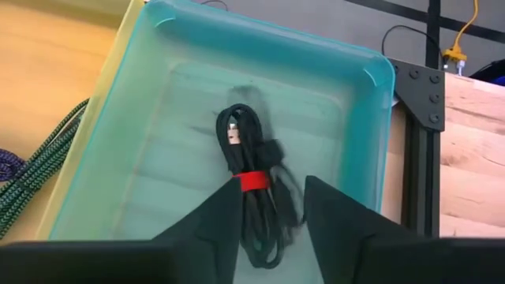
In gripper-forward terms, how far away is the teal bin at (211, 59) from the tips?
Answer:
15.6 cm
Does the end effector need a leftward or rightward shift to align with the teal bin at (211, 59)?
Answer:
left
